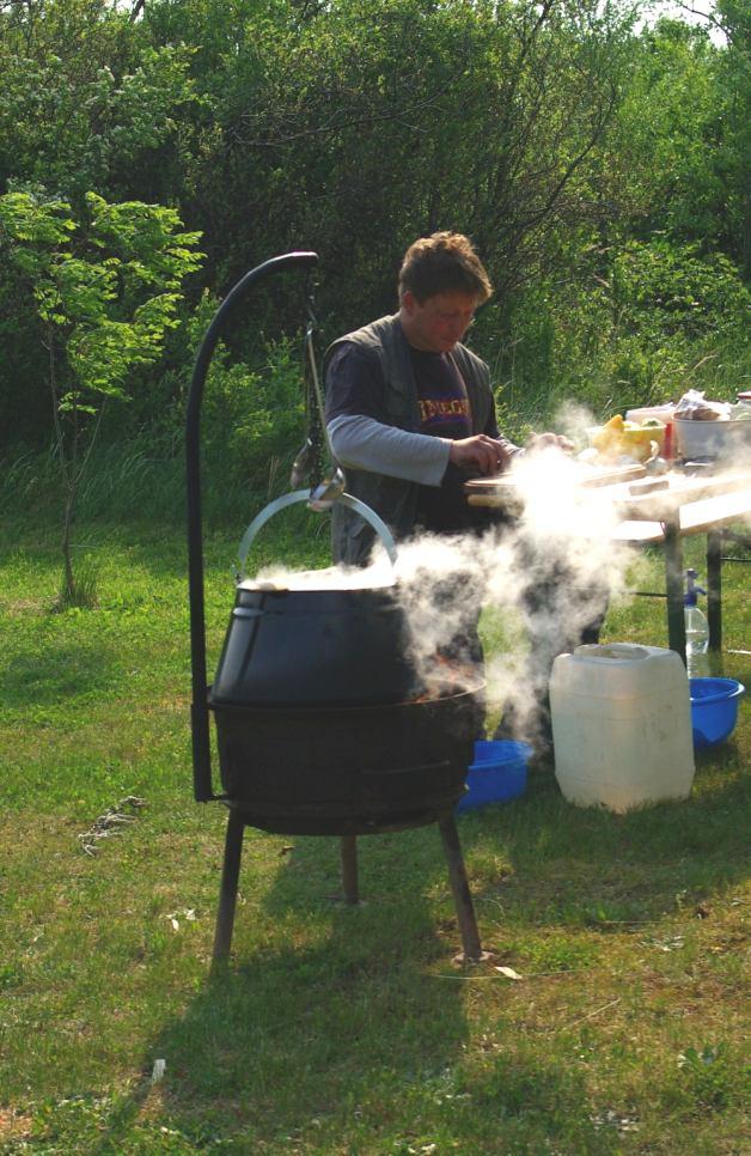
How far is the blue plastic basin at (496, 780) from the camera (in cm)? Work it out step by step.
Edge pixels: (460, 810), (530, 747)
Actual span ~ 31.2 cm
Span in pixels = sqrt((530 - 460)**2 + (810 - 747)**2) = 94 px
Focal length ~ 1560 px
Depth = focal length * actual span / span in pixels = 1560 * 31.2 / 94 = 517.8 cm
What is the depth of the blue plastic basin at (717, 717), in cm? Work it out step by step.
Edge pixels: (715, 677), (715, 746)
Actual span ~ 24.8 cm
Span in pixels = 746 - 677 = 69 px
Depth = focal length * actual span / span in pixels = 1560 * 24.8 / 69 = 560.7 cm
